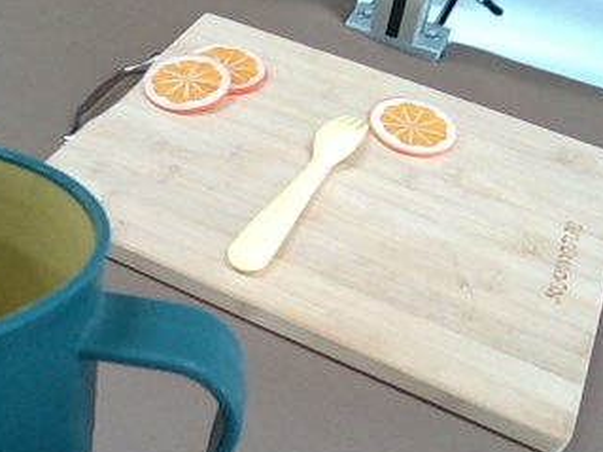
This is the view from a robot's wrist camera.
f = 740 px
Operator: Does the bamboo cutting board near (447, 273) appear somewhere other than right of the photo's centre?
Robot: No.
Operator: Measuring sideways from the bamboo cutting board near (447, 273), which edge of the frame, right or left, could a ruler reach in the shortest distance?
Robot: Right.
